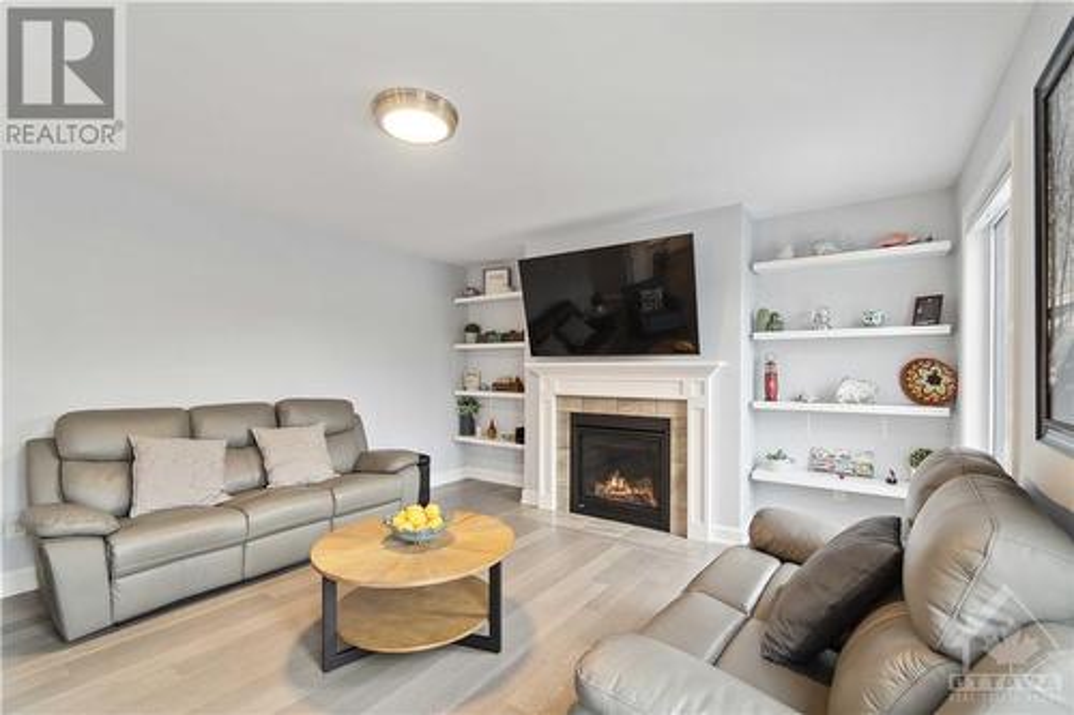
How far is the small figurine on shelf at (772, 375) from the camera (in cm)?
379.7
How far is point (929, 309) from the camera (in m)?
3.271
